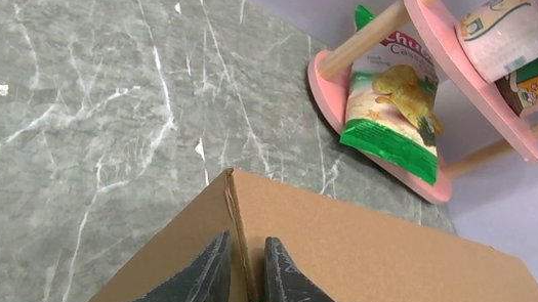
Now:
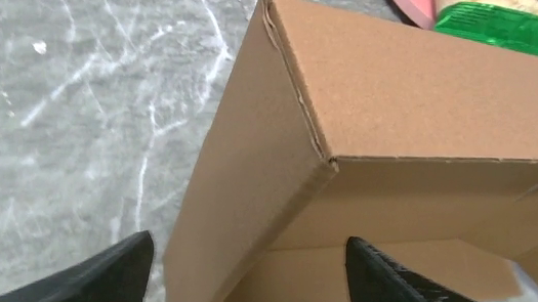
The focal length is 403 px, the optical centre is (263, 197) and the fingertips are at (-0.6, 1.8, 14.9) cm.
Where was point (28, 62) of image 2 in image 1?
out of view
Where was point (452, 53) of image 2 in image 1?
[341, 220]
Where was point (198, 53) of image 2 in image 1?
[147, 119]
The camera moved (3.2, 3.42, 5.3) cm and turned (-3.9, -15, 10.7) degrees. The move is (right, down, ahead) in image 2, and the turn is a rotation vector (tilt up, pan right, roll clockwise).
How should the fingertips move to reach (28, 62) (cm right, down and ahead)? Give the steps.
Same point in image 1: out of view, so can't triangulate
Depth ≈ 27.5 cm
Right of the camera ≈ -16.3 cm
Down from the camera ≈ -9.3 cm
Offset = (right, down, depth) - fingertips = (-16.3, -9.3, 27.5) - (-0.6, 1.8, 14.9) = (-15.7, -11.1, 12.6) cm
Between the fingers? no
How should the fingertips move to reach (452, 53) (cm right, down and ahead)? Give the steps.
Same point in image 1: (341, 220)
Lens distortion: small
Without the rotation = (341, 220) rotated by (3.9, 15, -10.7) degrees = (459, 167)
Shift in y = 167 - 53 = 114 px
Pixels from centre = 167 - 197 = -30 px
Depth = (focal length × move down - pixels from centre × move ahead) / shift = (403 × 3.42 - (-30) × 5.3) / 114 = (1378.26 - (-159)) / 114 = 1537.26 / 114 = 13.5 cm
Right of the camera = (x - centre x) × depth / focal length = (452 - 263) × 13.5 / 403 = 6.3 cm
Down from the camera = (y - centre y) × depth / focal length = (53 - 197) × 13.5 / 403 = -4.8 cm
Offset = (right, down, depth) - fingertips = (6.3, -4.8, 13.5) - (-0.6, 1.8, 14.9) = (6.9, -6.6, -1.4) cm
Between the fingers? no
